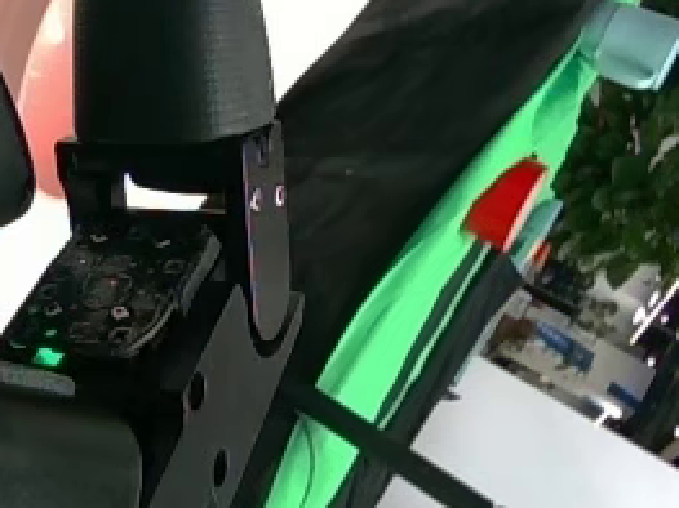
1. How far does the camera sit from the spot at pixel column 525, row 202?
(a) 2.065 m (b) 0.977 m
(b)
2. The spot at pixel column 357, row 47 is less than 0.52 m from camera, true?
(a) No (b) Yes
(a)
